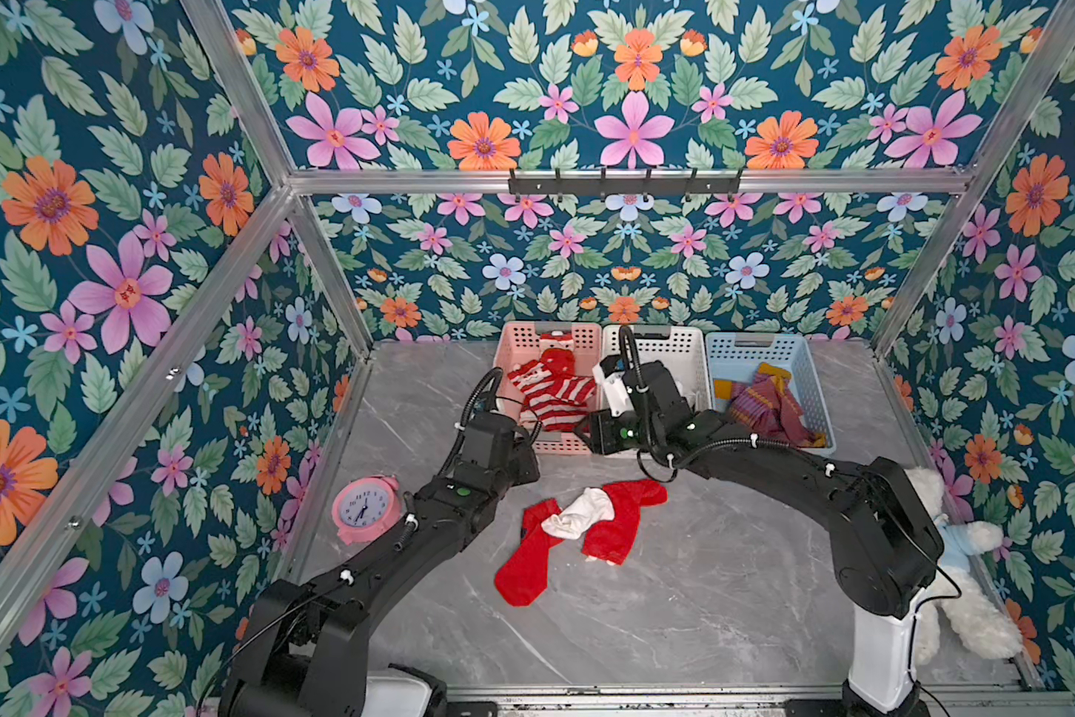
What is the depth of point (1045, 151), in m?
0.831
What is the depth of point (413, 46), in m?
0.797
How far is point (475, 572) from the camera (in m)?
0.899
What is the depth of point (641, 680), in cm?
79.9
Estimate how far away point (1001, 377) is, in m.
0.914
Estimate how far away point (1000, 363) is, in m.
0.912
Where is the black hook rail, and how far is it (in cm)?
(731, 187), 93.7 cm
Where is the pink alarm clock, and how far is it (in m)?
(360, 505), 0.943 m
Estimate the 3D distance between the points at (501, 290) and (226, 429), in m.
0.561
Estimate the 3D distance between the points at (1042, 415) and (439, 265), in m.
1.081
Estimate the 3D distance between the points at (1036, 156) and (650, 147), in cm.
59.6
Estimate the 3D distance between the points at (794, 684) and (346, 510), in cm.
77.2
